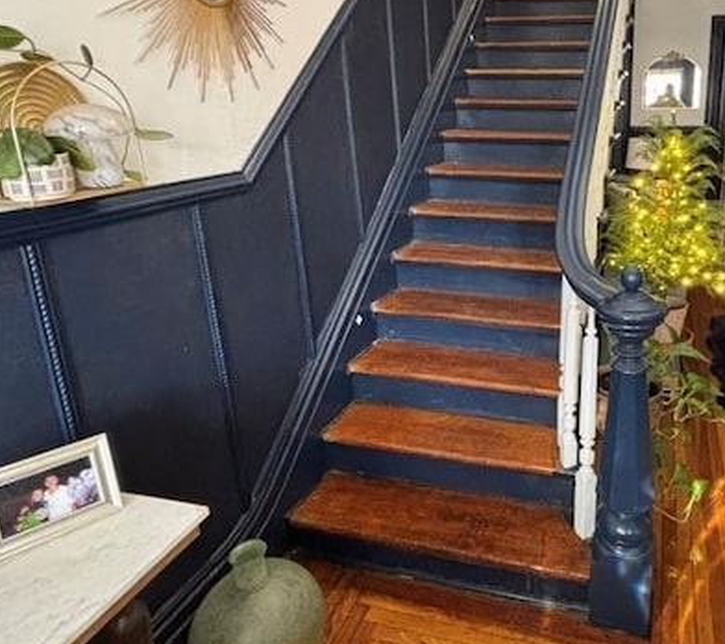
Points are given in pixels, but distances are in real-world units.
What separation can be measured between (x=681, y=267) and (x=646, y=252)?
152 millimetres

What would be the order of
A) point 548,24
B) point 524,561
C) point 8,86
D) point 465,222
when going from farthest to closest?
point 548,24 → point 465,222 → point 524,561 → point 8,86

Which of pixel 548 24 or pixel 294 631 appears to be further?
pixel 548 24

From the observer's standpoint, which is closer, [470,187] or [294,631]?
[294,631]

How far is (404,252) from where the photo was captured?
8.84 ft

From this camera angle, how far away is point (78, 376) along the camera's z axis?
1401 mm

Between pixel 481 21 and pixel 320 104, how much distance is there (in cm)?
185

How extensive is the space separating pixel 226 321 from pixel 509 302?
117 centimetres

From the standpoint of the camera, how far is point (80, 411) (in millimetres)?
1414

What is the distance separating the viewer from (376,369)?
93.1 inches

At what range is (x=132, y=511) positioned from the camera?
1.24 m

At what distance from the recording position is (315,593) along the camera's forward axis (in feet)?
5.39

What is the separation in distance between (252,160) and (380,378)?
96 cm

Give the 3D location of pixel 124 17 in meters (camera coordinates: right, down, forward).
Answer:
(-0.53, -0.68, 1.36)

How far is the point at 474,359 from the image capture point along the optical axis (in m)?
2.33

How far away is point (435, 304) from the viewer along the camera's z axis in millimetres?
2513

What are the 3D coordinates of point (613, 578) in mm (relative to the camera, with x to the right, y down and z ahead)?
(682, 683, 1718)

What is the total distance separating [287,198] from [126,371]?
778 millimetres

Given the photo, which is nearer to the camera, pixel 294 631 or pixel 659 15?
pixel 294 631

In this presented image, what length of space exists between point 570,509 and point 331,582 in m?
0.79

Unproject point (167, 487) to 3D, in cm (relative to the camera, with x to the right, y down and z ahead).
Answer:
(-48, 40, 166)

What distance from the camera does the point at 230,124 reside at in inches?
68.1

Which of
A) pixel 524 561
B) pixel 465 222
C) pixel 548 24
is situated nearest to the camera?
pixel 524 561
